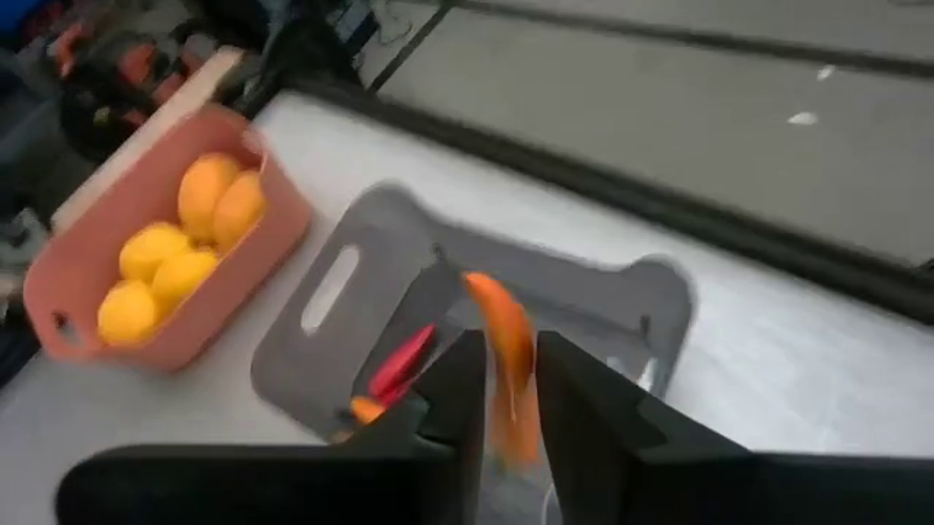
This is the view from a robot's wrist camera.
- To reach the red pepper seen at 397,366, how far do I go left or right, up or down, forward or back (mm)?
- left 55 millimeters, then down 110 millimeters, then forward 162 millimeters
